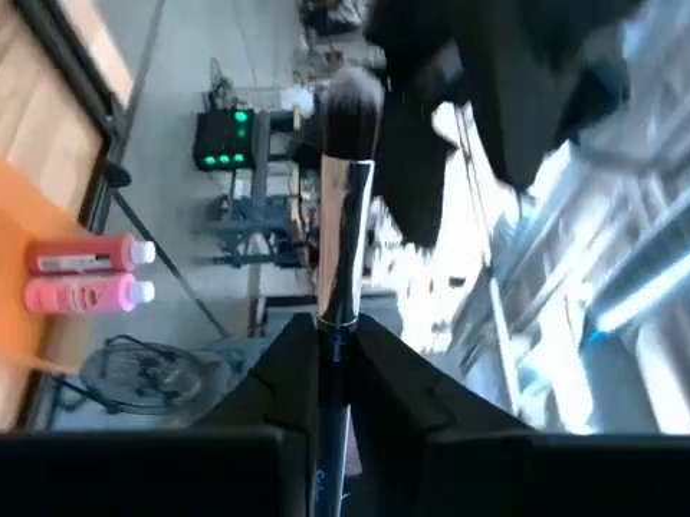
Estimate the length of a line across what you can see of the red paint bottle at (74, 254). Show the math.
True size: about 16.8 cm
Edges: (26, 256), (154, 252)
Size in pixels = sqrt((154 - 26)^2 + (256 - 252)^2) = 128 px
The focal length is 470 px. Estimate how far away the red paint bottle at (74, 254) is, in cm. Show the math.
Depth = focal length * true size / size in pixels = 470 * 16.8 / 128 = 61.7 cm
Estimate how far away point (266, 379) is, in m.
0.072
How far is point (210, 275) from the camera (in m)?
3.952
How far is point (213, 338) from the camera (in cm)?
385.3
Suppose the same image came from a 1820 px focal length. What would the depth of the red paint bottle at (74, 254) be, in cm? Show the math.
Depth = focal length * true size / size in pixels = 1820 * 16.8 / 128 = 238.9 cm
